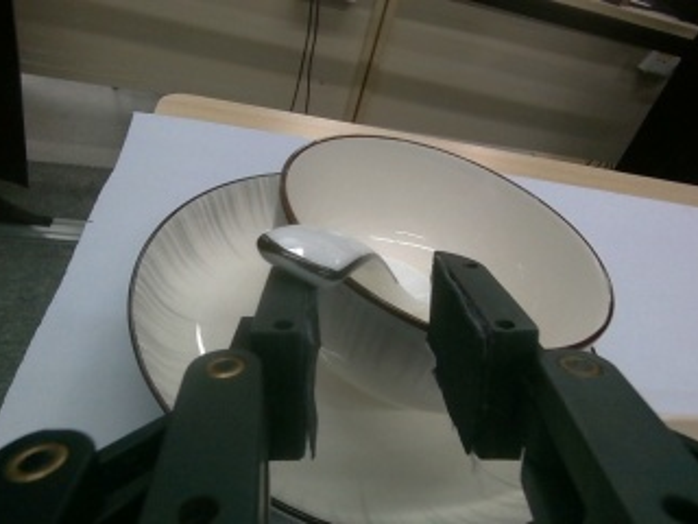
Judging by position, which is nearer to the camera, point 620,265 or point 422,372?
point 422,372

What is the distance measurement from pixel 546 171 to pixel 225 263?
1.275ft

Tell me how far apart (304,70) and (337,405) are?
1.301m

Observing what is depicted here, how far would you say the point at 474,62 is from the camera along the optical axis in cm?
143.7

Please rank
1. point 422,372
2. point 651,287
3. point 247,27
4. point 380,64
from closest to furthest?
point 422,372 → point 651,287 → point 247,27 → point 380,64

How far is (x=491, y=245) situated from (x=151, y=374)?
0.461 feet

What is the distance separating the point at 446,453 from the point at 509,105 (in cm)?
158.1

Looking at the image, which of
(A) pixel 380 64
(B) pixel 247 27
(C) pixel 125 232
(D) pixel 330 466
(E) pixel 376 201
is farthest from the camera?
(A) pixel 380 64

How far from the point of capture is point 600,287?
15.8 cm

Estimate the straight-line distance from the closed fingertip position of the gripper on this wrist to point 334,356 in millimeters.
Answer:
31

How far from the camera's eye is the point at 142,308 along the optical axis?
0.153 m

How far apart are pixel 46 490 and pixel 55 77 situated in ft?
4.801

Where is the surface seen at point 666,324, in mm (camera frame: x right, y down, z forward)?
(186, 37, 284)

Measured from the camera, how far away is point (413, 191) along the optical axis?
20.6 cm

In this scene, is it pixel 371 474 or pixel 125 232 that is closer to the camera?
pixel 371 474

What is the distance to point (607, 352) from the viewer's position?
0.249m

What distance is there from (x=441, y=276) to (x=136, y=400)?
0.122 metres

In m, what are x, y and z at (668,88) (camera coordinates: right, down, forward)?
(0.820, -0.446, 1.242)

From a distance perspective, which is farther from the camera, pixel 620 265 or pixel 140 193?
pixel 620 265

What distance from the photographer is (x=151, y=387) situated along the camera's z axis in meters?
0.128

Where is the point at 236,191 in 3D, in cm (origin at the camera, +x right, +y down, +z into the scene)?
(-5.3, -3.3, 22.0)

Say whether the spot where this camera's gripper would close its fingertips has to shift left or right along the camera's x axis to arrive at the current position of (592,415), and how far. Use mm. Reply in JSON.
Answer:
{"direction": "right", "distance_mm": 25}

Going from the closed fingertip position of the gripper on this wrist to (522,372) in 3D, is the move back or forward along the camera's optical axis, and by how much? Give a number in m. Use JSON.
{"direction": "back", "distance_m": 0.038}

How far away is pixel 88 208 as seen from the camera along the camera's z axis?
1.190 metres

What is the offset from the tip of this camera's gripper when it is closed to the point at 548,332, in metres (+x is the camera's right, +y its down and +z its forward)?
(0.061, 0.016, 0.046)

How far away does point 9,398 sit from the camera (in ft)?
0.491

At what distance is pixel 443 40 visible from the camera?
1377 millimetres
